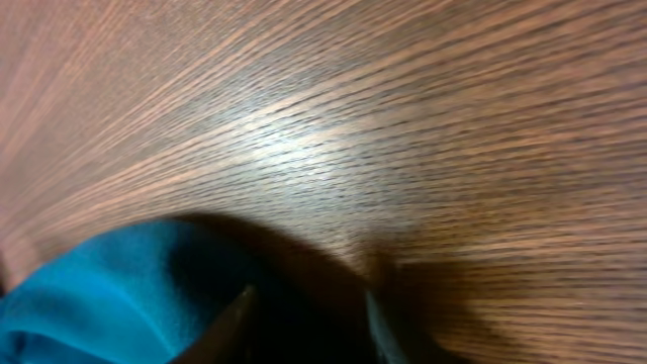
> How far does point column 388, row 46 lie from the point of view of this shot?
About 8.3 cm.
> Estimate depth: point column 636, row 248.
About 6.7 cm.
> Estimate the camera's range to point column 211, row 305.
About 10.8 cm.
> How much distance separates the camera from point column 115, row 83?
About 15.7 cm.
> Find the distance between point column 126, row 305 and the camera.
About 13.1 cm.
